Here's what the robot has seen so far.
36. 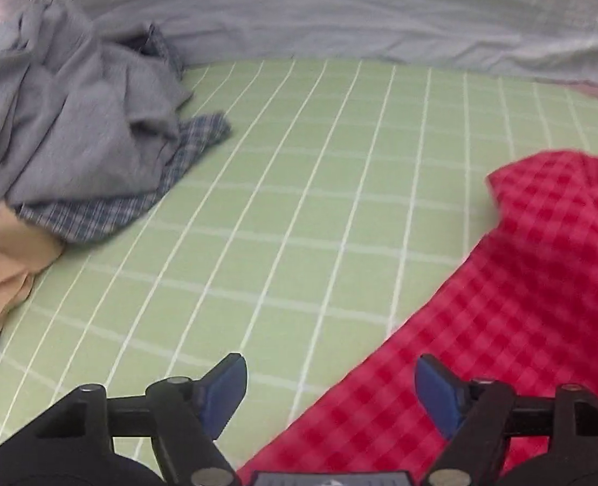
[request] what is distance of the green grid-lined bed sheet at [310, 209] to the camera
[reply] 0.270 m
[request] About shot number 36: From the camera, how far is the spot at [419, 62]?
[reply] 0.386 m
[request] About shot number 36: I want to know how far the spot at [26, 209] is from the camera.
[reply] 0.245 m
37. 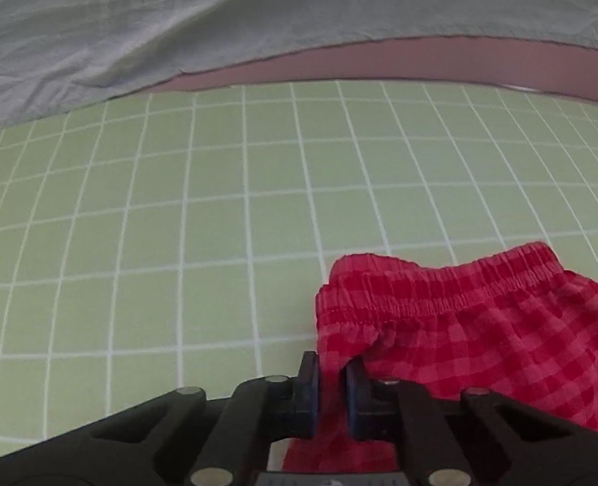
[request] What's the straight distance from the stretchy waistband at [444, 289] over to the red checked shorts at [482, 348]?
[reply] 0.033 m
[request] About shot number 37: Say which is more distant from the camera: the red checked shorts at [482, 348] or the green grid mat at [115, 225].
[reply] the green grid mat
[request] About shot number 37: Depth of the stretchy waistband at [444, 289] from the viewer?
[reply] 0.178 m
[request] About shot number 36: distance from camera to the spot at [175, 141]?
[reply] 0.318 m
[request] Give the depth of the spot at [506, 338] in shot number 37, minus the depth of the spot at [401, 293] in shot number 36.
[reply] -0.053 m
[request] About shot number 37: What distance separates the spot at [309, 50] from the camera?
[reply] 0.300 m
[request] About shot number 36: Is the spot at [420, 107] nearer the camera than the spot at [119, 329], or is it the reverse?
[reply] the spot at [119, 329]
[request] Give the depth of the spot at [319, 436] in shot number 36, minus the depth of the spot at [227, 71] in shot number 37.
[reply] -0.132 m
